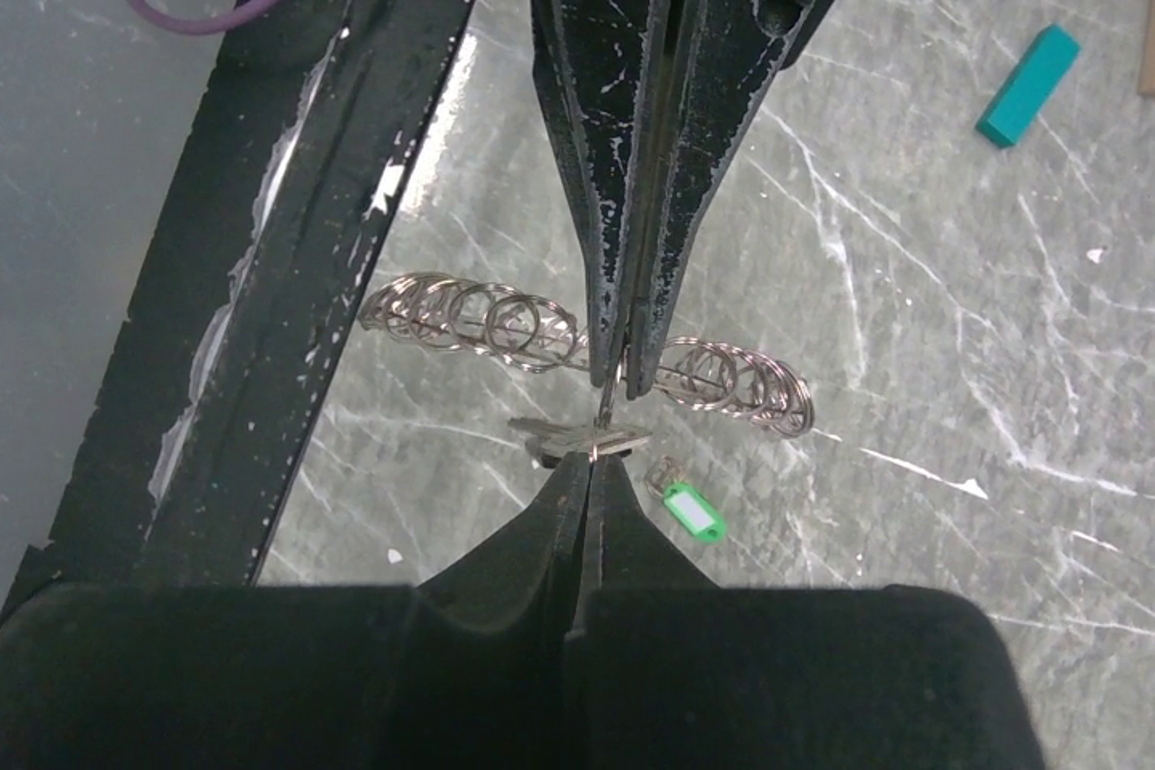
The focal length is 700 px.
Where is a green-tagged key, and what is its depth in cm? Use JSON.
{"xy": [693, 512], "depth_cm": 44.8}
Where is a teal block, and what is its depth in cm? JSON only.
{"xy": [1053, 52], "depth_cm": 43.9}
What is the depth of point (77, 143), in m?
0.39
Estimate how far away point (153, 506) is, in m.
0.41
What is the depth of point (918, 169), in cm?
44.9
